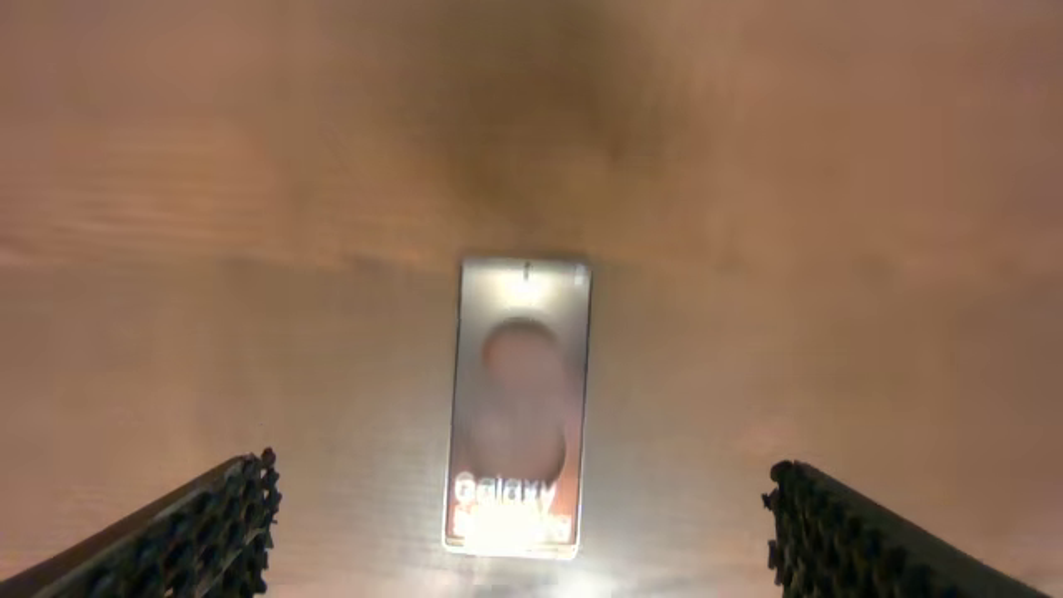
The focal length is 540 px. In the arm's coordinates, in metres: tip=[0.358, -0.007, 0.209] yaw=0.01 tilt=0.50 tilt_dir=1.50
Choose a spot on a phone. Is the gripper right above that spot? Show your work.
Phone: pixel (520, 391)
Where the gripper would land: (516, 374)
Error right in the image ≈ 0.002 m
Error up in the image ≈ -0.010 m
Image right, in the arm's axes = (cos(yaw), sin(yaw)) = (cos(0.01), sin(0.01)) = (1.000, 0.010)
Image up, in the arm's axes = (-sin(yaw), cos(yaw)) = (-0.010, 1.000)
Move = error right * image right + error up * image up = 0.002 * (1.000, 0.010) + (-0.010) * (-0.010, 1.000) = (0.002, -0.010) m
New position = tip + move = (0.358, -0.007) + (0.002, -0.010) = (0.360, -0.017) m
Length of the move = sqrt(0.002^2 + (-0.010)^2) = 0.010 m
Lined up (within 0.02 m)? 0.010 < 0.02, so yes
